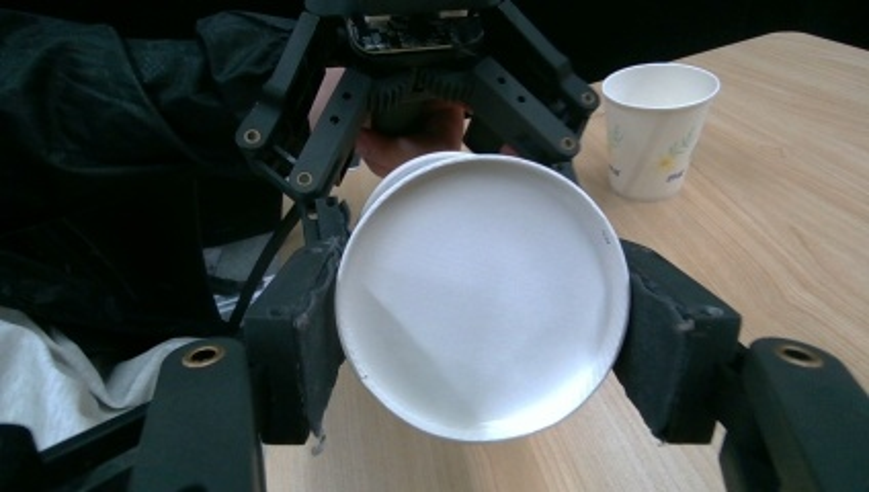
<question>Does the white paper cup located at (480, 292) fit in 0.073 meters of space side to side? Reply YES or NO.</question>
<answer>YES</answer>
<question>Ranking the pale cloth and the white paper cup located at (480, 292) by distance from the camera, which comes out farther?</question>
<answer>the pale cloth</answer>
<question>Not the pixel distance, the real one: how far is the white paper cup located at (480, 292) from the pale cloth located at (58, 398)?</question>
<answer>0.248 meters</answer>
